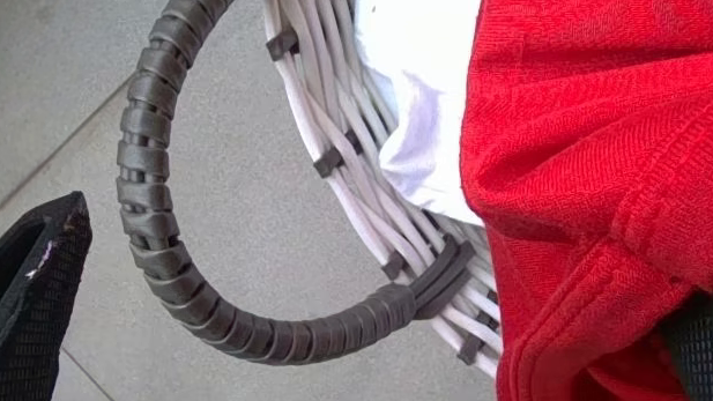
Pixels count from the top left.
How far from the camera would you say pixel x=365, y=371 is (mm)? Number only.
Answer:
664
I'd like to know which is nearer the camera: pixel x=347, y=158 or pixel x=45, y=16.
Answer:
pixel x=347, y=158
Camera-to-pixel x=446, y=99 range (mm)? Number only.
Answer:
224
Has pixel x=368, y=381 got more than 1000 mm of space between it and the camera?
Answer:
no
